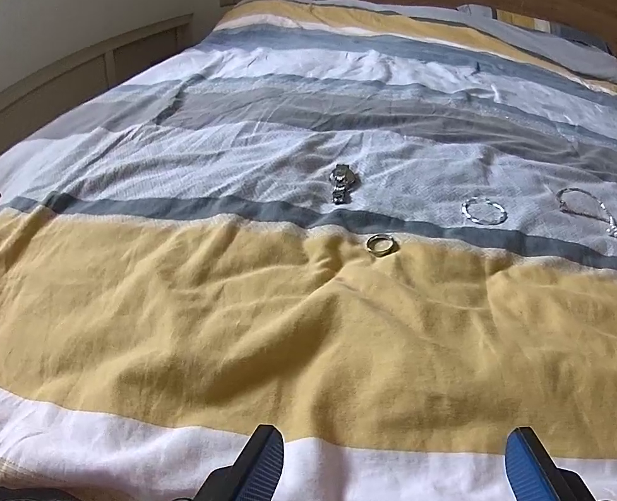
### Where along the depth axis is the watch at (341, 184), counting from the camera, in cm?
about 35.2 centimeters

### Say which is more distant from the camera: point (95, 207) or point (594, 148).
point (594, 148)

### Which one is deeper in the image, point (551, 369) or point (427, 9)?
point (427, 9)

